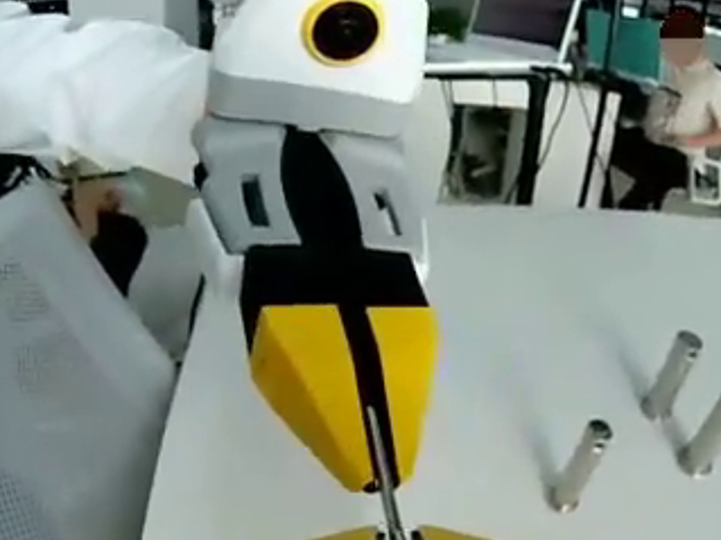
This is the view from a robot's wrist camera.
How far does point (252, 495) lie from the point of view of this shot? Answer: 0.233 m.
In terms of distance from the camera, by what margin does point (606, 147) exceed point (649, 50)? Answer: 0.567 m.
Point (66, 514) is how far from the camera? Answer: 0.203 m.
